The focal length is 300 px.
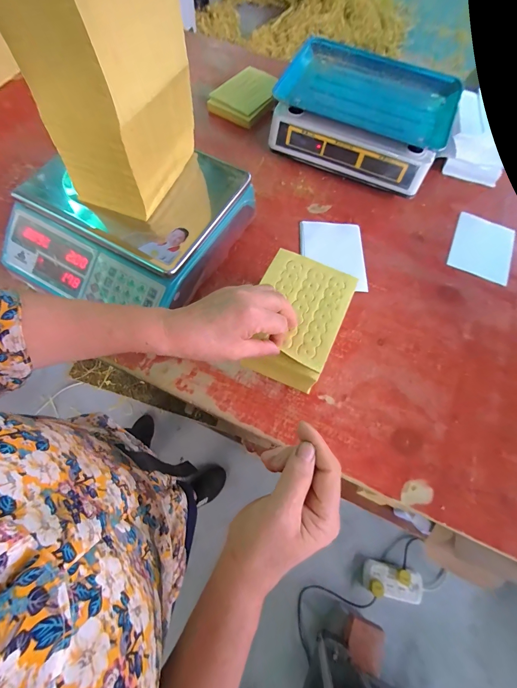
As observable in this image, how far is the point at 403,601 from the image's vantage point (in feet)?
3.46

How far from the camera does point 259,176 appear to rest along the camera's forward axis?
626mm

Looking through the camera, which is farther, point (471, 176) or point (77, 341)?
point (471, 176)

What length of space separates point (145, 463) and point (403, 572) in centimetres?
116.6

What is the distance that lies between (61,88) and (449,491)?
0.68 m

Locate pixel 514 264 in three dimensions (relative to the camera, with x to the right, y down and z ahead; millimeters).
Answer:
(481, -149, 557)

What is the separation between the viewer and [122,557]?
217mm

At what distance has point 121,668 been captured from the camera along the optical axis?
0.17 m

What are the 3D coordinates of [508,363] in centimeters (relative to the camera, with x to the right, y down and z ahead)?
(40.1, 3.2, 47.7)

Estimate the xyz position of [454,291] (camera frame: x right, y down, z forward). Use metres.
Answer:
(0.352, -0.093, 0.532)

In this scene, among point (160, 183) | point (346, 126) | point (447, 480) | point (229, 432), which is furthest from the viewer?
point (229, 432)

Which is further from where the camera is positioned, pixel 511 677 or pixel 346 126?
pixel 511 677

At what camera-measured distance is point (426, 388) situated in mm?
455

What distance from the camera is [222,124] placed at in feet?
2.28

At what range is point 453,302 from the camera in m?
0.52

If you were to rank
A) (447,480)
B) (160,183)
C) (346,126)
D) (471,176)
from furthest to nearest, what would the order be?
1. (471,176)
2. (346,126)
3. (160,183)
4. (447,480)

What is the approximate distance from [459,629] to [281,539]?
4.551ft

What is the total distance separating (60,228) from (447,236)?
688mm

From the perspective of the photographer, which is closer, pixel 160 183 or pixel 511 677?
pixel 160 183

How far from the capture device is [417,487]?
0.40m

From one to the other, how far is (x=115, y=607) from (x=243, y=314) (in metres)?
0.23

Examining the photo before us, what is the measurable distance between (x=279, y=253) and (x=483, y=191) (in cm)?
54.4

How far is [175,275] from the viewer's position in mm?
414
